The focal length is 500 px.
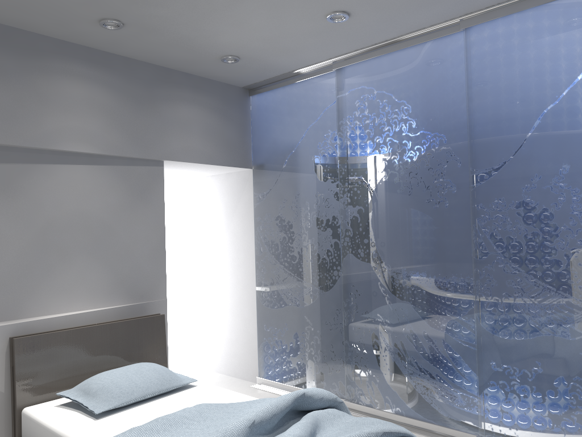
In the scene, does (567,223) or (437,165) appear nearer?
(567,223)

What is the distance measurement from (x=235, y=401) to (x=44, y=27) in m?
2.61

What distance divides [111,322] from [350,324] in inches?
69.0

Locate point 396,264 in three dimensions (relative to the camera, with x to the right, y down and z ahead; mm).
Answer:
(760, 328, 3615)

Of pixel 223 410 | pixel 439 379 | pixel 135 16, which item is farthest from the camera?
pixel 439 379

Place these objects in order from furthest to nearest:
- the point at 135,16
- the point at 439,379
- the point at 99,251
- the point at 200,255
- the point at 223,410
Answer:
the point at 200,255 > the point at 99,251 > the point at 439,379 > the point at 135,16 > the point at 223,410

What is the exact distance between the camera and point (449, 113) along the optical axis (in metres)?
3.34

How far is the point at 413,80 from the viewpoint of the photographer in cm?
352

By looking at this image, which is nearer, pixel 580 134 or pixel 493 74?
pixel 580 134

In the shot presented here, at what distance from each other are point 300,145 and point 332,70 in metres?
0.67

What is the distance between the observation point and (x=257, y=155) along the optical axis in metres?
4.64

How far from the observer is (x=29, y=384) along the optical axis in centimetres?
302

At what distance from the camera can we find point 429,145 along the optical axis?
344 centimetres

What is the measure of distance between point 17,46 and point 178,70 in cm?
124

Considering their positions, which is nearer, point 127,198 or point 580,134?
point 580,134

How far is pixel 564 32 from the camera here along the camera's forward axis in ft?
9.33

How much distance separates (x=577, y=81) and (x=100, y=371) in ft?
11.2

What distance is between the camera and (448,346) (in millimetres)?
3351

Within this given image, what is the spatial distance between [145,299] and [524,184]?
2.78 metres

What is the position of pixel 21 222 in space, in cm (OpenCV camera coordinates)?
(-173, 2, 324)

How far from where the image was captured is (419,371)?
11.5 feet

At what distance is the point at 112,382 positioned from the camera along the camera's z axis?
294 centimetres

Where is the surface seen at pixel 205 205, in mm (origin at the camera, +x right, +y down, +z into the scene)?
(-887, -133, 5225)
